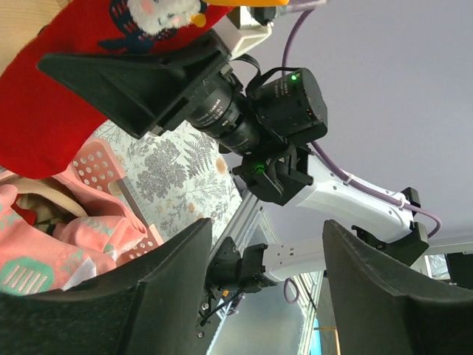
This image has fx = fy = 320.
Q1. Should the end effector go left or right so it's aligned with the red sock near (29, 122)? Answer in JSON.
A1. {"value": "left"}

